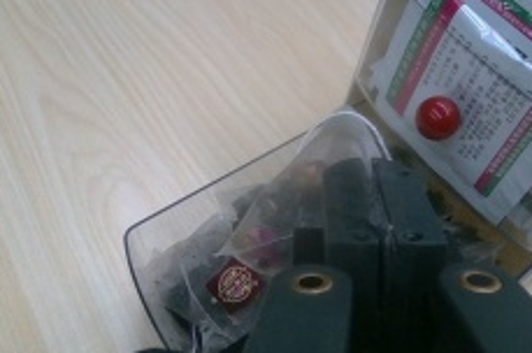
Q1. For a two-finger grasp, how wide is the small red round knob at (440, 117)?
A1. Looks like 1.6 centimetres.

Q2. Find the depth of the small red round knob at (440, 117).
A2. The camera is 19.2 centimetres from the small red round knob at (440, 117).

